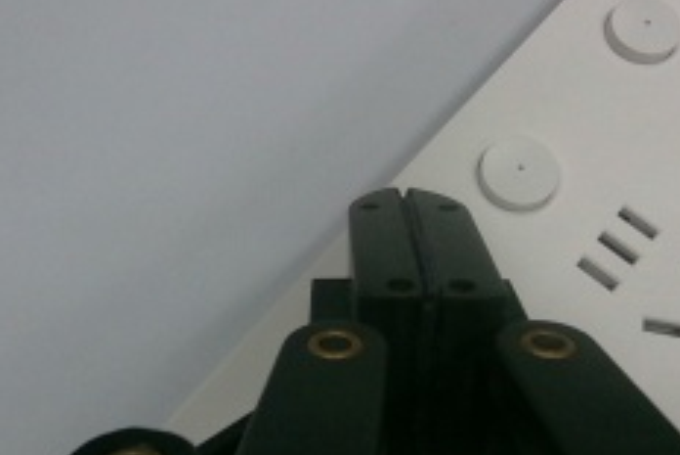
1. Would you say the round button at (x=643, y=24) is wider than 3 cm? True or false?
false
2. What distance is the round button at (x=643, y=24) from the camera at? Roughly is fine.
about 13 cm
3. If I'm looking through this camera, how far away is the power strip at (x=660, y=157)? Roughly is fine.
about 12 cm
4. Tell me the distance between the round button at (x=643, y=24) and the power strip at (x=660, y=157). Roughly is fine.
about 3 cm
